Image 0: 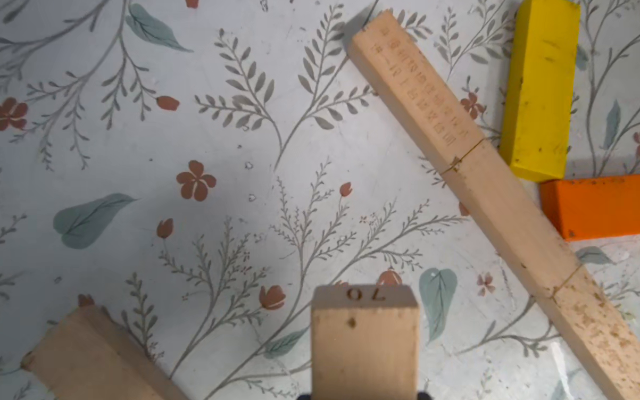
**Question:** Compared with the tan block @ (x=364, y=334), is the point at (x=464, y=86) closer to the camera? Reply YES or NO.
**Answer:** NO

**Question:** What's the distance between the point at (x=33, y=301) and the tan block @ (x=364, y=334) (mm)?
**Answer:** Approximately 153 millimetres.

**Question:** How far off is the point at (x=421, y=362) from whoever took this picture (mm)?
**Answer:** I'd estimate 163 millimetres.

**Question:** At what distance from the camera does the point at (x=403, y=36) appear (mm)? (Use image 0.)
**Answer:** That's 168 millimetres.

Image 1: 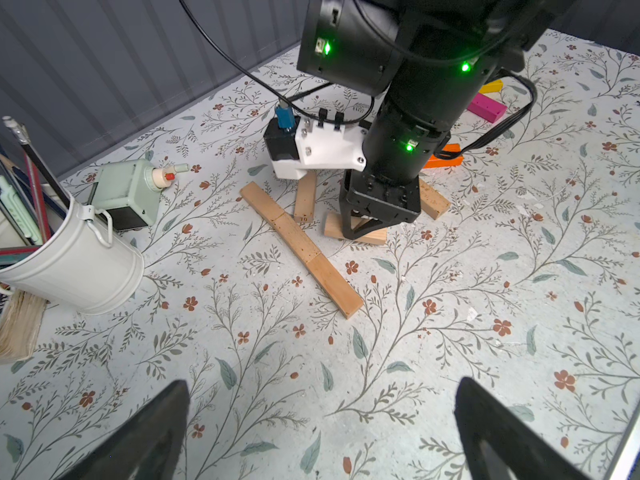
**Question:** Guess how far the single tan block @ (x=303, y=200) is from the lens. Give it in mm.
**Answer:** I'd say 366 millimetres.

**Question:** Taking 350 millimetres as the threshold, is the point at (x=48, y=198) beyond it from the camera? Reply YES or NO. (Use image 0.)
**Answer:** NO

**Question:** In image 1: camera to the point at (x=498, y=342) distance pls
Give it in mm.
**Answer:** 275 millimetres or so.

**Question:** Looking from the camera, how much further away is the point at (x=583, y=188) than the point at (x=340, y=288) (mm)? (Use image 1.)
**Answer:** Something like 53 millimetres.

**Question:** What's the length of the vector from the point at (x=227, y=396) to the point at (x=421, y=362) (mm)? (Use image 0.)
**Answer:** I'd say 89 millimetres.

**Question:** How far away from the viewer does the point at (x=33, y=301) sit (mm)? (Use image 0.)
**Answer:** Its depth is about 161 millimetres.

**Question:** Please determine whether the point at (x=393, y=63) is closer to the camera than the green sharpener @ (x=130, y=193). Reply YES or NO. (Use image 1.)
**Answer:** YES

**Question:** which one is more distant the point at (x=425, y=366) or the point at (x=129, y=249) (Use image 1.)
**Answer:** The point at (x=129, y=249), it's more distant.

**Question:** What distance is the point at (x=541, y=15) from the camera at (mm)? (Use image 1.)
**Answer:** 128 millimetres or so.

